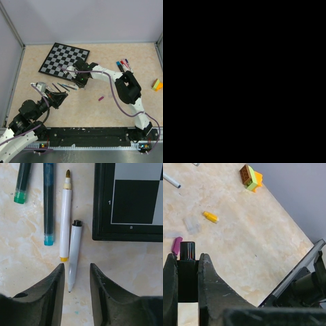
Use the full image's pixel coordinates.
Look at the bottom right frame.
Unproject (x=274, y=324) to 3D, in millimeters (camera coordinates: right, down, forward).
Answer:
(4, 11, 35)

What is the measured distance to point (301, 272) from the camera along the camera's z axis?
689 millimetres

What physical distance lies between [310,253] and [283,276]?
18.7 centimetres

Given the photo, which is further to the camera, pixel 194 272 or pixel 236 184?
pixel 236 184

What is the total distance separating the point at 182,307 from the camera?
40.2 centimetres

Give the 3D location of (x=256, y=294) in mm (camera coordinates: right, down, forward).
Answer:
(22, 106, 539)

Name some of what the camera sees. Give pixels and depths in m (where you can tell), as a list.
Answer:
- magenta cap [176, 245]
- yellow cap [209, 216]: 0.553 m

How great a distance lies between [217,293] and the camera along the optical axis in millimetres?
87

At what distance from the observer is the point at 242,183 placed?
75.4 centimetres

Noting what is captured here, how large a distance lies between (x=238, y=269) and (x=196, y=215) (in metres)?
0.154

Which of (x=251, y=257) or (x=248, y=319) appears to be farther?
(x=251, y=257)

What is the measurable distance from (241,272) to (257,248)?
0.345 feet

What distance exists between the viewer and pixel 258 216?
2.326 feet

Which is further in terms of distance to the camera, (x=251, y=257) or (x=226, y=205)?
(x=226, y=205)

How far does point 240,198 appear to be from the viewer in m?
0.701

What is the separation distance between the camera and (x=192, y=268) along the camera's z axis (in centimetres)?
12.6

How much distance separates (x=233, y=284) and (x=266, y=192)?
41.7 centimetres

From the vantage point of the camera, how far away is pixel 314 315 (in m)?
0.037
